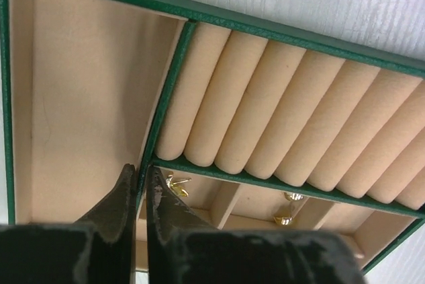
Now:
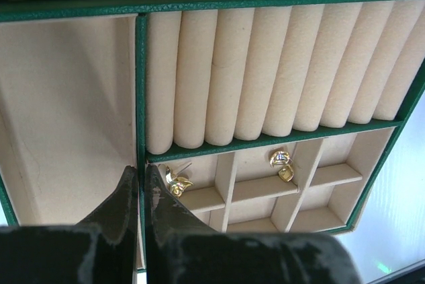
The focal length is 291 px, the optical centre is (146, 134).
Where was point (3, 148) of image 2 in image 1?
moved
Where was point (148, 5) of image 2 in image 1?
moved
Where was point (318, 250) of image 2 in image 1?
on the gripper
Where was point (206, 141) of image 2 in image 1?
moved
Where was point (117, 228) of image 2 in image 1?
on the gripper
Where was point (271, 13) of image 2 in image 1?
moved
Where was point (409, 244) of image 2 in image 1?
out of view
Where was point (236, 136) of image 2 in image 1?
moved
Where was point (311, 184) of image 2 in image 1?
out of view
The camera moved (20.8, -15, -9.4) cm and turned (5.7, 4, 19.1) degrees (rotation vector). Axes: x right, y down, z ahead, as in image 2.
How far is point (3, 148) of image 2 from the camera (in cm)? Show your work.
Same point in image 1: it moved, so can't triangulate
Estimated depth ~ 13.0 cm
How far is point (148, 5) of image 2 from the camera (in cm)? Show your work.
Same point in image 1: it moved, so can't triangulate
Estimated depth ~ 10.2 cm
